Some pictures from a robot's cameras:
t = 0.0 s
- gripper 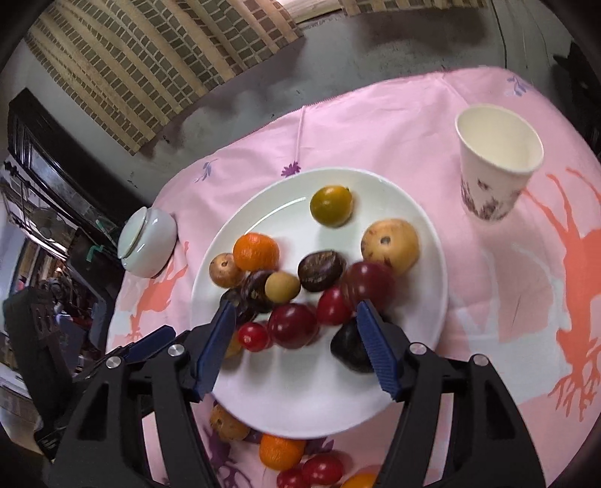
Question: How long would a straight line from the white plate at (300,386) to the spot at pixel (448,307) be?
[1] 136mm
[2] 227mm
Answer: [1]

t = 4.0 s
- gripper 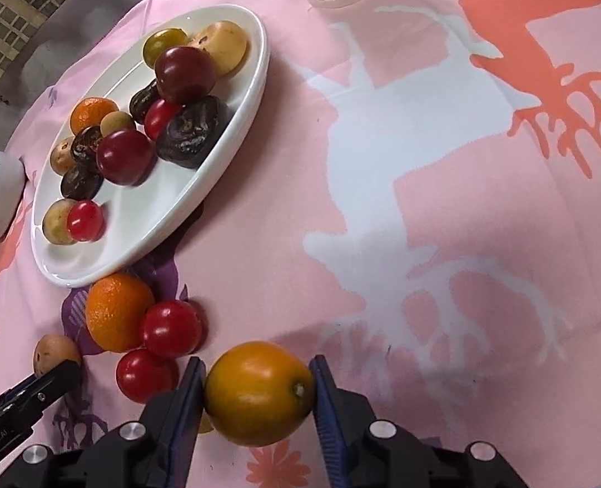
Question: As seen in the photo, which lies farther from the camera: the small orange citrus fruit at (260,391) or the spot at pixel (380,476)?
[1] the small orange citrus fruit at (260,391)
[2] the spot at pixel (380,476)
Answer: [1]

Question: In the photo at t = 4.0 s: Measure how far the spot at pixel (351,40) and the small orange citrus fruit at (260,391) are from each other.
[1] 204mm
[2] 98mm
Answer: [1]

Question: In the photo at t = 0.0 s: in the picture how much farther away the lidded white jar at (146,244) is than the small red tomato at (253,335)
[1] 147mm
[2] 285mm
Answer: [1]

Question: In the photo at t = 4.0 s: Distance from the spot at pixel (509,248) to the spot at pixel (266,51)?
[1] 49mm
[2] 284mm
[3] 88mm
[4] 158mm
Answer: [4]

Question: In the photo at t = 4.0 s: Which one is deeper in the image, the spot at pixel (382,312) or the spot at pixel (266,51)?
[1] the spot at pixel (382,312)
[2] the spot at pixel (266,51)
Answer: [2]

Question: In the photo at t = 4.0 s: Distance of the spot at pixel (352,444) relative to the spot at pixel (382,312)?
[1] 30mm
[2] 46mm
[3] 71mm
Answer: [3]

